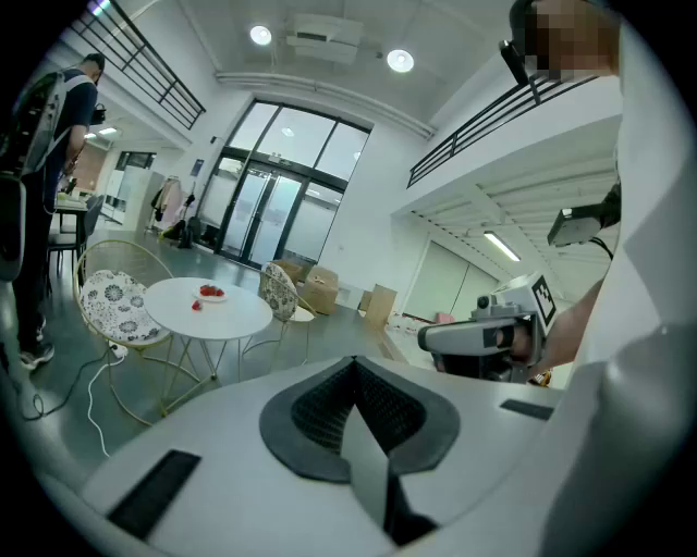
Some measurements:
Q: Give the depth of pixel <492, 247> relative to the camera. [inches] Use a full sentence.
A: Pixel <492, 247> appears at a camera distance of 134.0 in.
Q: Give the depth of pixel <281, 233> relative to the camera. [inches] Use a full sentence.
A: Pixel <281, 233> appears at a camera distance of 144.1 in.
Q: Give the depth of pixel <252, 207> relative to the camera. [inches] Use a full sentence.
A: Pixel <252, 207> appears at a camera distance of 135.6 in.
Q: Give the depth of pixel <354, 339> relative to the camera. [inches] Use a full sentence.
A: Pixel <354, 339> appears at a camera distance of 91.7 in.
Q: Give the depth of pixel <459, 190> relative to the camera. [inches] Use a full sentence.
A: Pixel <459, 190> appears at a camera distance of 71.5 in.
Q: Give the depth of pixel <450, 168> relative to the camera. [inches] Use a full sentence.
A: Pixel <450, 168> appears at a camera distance of 71.3 in.
